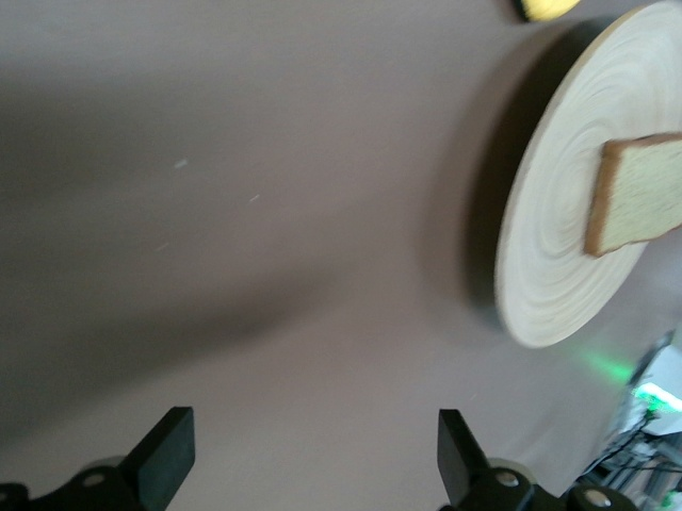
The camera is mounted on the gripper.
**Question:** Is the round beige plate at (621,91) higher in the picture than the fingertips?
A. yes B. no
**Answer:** A

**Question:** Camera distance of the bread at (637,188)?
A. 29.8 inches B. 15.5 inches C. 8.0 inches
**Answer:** B

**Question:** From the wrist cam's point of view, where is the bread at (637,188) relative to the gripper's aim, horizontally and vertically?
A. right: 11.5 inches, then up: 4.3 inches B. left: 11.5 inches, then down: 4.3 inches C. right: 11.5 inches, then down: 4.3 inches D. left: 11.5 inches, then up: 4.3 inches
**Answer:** A

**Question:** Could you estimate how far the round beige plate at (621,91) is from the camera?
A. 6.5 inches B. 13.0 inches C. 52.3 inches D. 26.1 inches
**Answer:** B

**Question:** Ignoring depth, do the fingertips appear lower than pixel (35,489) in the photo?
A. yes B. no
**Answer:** B

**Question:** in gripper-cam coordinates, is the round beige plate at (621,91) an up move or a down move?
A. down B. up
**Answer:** B

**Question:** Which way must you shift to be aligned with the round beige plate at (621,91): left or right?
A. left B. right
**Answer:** B

